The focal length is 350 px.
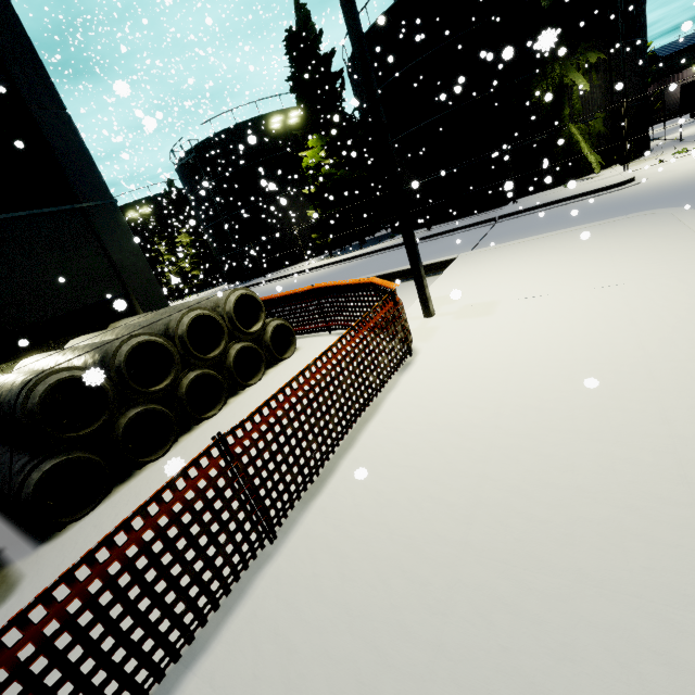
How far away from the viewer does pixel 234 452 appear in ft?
8.91

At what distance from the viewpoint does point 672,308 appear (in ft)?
13.8

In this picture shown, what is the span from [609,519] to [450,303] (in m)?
5.38

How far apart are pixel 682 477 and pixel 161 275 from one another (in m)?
50.3

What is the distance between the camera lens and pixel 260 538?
2.84 m

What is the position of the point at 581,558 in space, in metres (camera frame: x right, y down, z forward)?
(1.39, 1.25, 2.06)

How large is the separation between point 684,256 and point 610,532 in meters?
5.65

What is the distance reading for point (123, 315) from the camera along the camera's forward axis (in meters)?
10.8

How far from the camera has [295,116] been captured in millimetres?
24547

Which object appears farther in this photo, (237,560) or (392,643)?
(237,560)

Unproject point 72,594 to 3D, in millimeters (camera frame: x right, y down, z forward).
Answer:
(-1470, 1319, 1855)

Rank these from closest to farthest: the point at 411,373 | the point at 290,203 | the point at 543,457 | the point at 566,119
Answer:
the point at 543,457 < the point at 411,373 < the point at 566,119 < the point at 290,203

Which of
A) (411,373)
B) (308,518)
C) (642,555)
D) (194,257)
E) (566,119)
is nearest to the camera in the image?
(642,555)

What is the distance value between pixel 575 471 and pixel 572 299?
3.75 m

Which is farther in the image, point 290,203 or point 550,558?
point 290,203

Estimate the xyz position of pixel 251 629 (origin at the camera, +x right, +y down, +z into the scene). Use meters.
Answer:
(-0.64, 1.88, 2.32)

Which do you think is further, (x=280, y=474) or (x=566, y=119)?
(x=566, y=119)

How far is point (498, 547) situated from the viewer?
2.27 metres

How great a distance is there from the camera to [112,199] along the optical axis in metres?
10.4

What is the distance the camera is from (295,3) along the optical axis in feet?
79.3

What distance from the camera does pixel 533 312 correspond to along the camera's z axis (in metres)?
5.45

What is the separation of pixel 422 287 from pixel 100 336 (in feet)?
23.5

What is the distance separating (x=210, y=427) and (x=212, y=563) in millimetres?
3638
